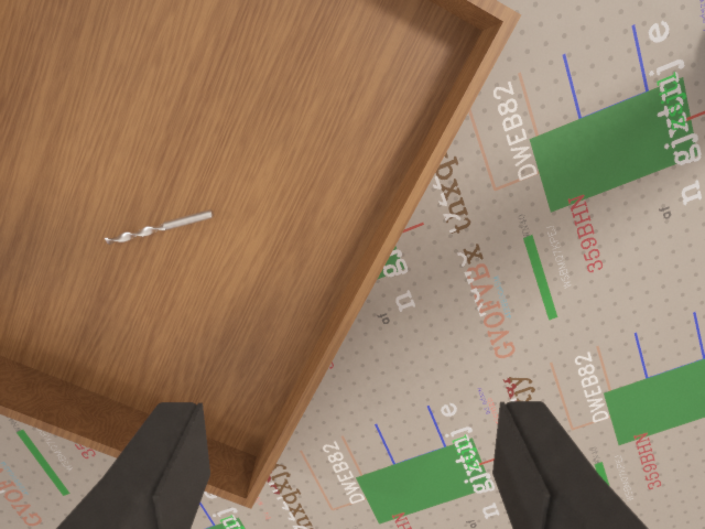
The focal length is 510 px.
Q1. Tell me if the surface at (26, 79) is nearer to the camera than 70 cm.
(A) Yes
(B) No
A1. (A)

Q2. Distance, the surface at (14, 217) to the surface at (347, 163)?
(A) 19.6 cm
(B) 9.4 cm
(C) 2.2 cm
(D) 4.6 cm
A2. (A)

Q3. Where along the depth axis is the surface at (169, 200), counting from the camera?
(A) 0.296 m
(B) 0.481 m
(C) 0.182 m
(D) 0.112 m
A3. (A)

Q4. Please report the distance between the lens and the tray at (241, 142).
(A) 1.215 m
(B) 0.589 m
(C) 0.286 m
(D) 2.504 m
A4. (C)

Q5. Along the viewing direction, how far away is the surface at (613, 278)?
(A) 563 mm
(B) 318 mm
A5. (B)

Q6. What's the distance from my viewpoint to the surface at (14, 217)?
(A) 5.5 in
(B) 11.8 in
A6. (B)

